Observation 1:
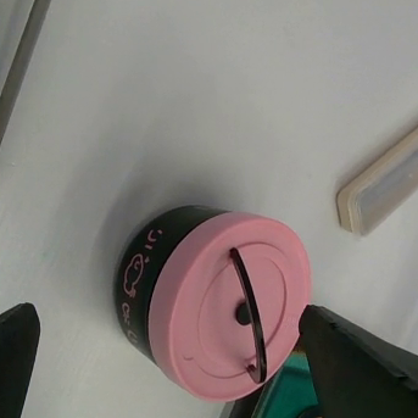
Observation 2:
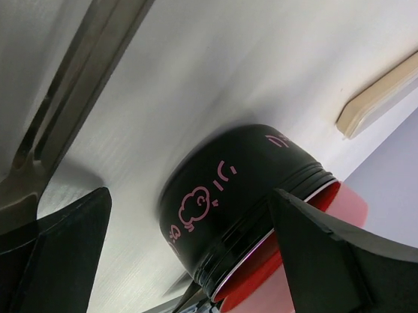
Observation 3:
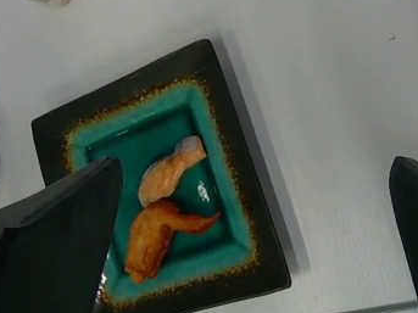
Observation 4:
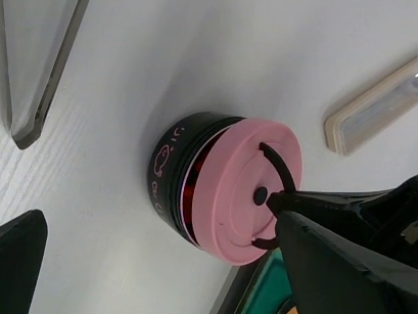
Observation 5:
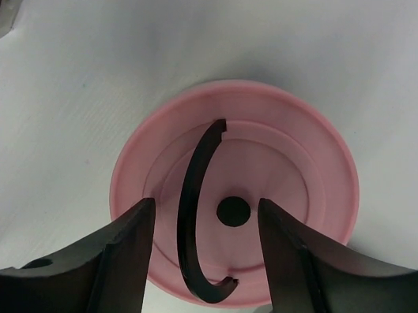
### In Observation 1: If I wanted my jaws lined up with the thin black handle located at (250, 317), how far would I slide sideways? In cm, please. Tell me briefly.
Approximately 4.7 cm right.

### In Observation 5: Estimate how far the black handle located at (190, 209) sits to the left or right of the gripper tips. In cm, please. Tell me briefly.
For the black handle located at (190, 209): 0.6 cm left.

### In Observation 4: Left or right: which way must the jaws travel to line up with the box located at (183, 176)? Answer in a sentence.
I'm going with right.

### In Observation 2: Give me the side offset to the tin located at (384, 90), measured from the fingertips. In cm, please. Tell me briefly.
Just about 21.1 cm right.

